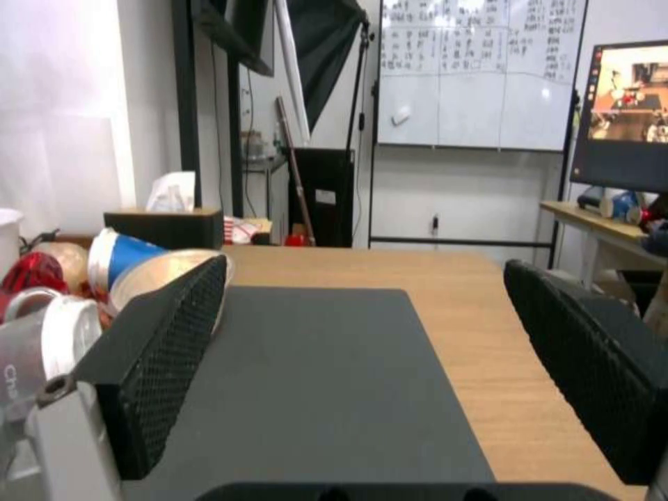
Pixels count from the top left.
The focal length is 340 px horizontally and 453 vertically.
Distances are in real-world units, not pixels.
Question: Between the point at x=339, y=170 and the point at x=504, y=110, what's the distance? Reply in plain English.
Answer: About 1.29 m, straight-line.

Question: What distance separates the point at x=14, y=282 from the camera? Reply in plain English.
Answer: 0.44 m from the camera.

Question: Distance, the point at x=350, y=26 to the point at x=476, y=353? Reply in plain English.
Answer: My estimate is 1.23 m.

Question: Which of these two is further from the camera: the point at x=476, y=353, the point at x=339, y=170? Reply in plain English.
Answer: The point at x=339, y=170 is more distant.

